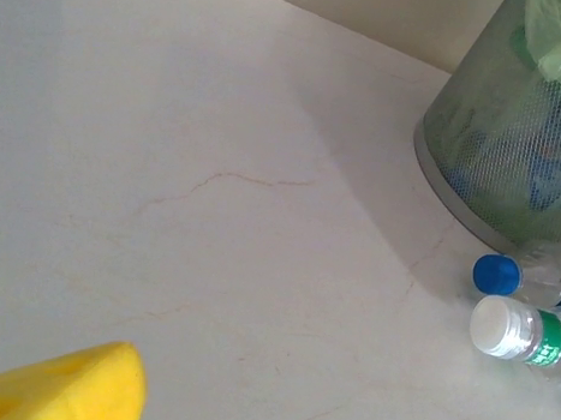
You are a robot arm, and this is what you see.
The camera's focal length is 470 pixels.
A card covers exactly one half of the image, right or left. Which half must it be if the blue cap near column 497, row 274 is showing? -> Left
In a sideways sweep starting at the far right edge of the camera view, does the gripper line up with the bottle near column 550, row 275 before or after its current spot? -> Before
Without any mirroring error, which side of the gripper does the blue cap near column 497, row 274 show up on in the camera image, left or right? -> Right
